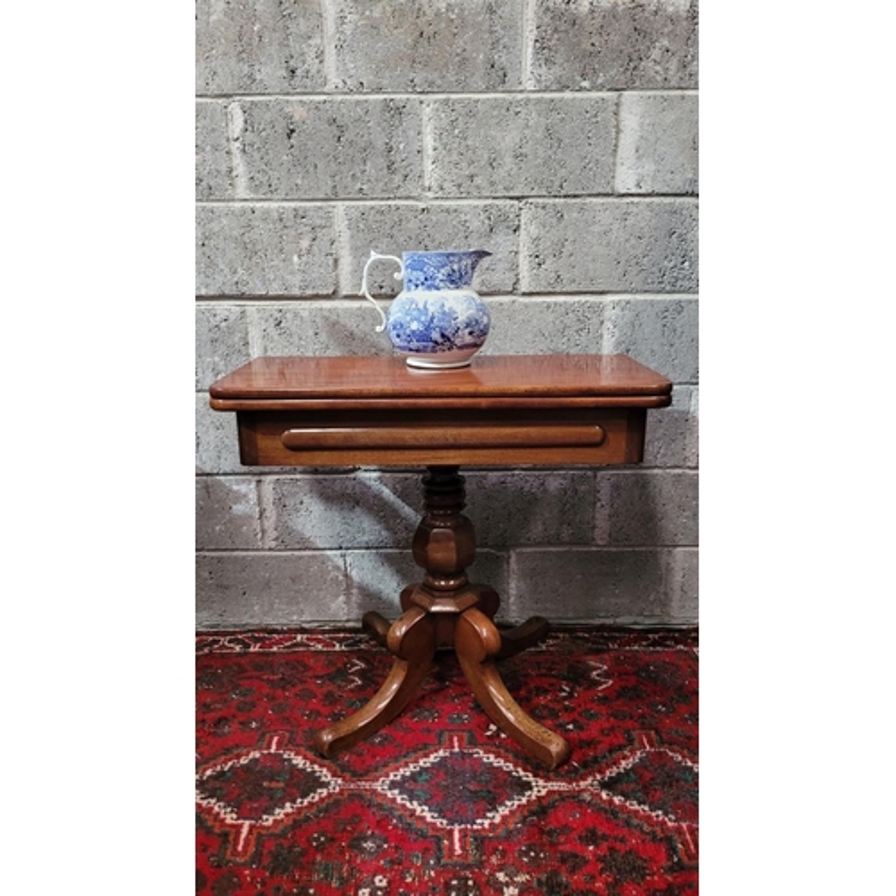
- What would you say the width of the blue and white jug located at (434, 309) is?
- ~0.24 m.
- larger object among the wooden table top located at (443, 384) and the table apron located at (441, 436)?
- The wooden table top.
- wondering how long the grey cinder block located at (328, 147) is
- ~0.42 m.
- Measure the table apron located at (441, 436) to the grey cinder block located at (328, 147), straight line.
- ~0.85 m.
- i need the depth for the table apron located at (441, 436)
- ~2.32 m.
